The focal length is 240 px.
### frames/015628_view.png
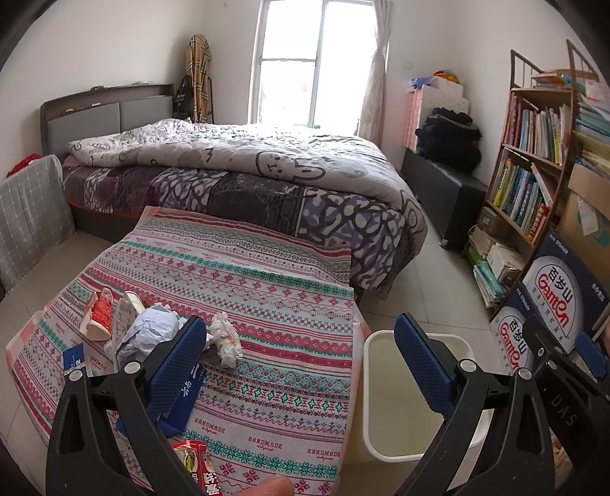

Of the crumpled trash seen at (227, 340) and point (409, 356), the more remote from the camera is the crumpled trash seen at (227, 340).
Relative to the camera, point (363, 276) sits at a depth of 55 centimeters.
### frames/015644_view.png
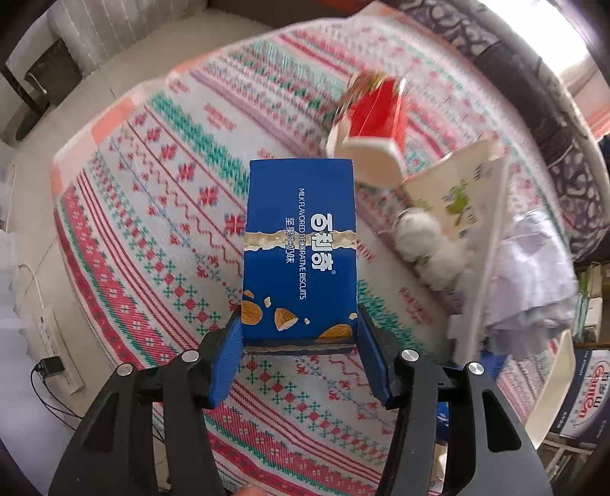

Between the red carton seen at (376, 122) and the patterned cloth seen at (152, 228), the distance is 17 centimeters.
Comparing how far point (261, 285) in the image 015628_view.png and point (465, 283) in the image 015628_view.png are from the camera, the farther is point (465, 283) in the image 015628_view.png.
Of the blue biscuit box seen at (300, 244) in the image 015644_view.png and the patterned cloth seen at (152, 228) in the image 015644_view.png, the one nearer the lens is the blue biscuit box.
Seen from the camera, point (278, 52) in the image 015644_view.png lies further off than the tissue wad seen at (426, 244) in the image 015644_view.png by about 5 centimeters.
